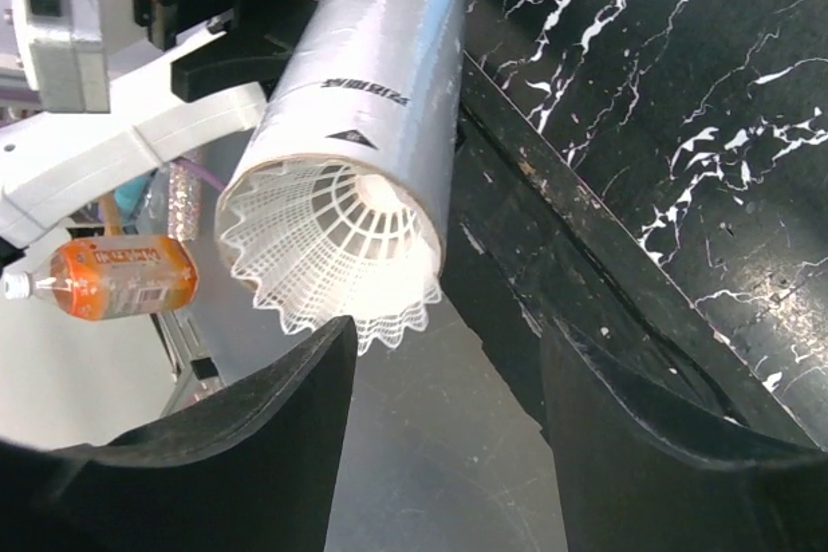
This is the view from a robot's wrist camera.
If the end effector travels 5.9cm straight along where it's pointed, does it stop short of the white shuttlecock near [332, 241]? Answer yes or no. Answer: No
Find the left/right offset of the white shuttlecock near [332, 241] relative to the tips of the gripper. (Unit: cm) Answer: 3.6cm left
